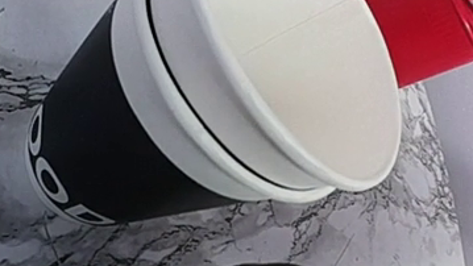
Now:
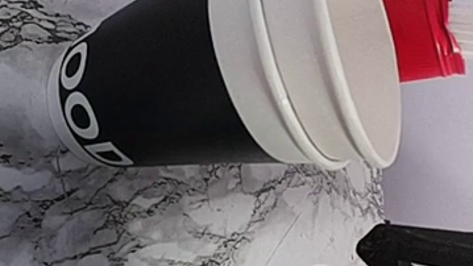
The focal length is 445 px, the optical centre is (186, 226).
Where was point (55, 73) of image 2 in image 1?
[27, 139]
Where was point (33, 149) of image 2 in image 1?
[16, 220]
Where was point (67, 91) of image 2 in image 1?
[34, 157]
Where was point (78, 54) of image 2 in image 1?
[38, 118]
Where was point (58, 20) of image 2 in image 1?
[30, 83]
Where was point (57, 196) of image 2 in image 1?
[49, 264]
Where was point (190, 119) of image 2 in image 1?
[132, 171]
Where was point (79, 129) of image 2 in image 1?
[53, 194]
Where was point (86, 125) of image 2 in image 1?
[56, 190]
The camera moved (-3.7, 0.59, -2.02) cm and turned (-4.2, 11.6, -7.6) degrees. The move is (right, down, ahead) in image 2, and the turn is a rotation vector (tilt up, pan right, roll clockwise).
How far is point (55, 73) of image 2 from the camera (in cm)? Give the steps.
Match in image 1: (27, 139)
Lens distortion: too large to triangulate
Depth by eye: about 17.3 cm
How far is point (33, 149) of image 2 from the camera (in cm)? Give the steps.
Match in image 1: (16, 220)
Lens distortion: too large to triangulate
Depth by eye: about 17.4 cm
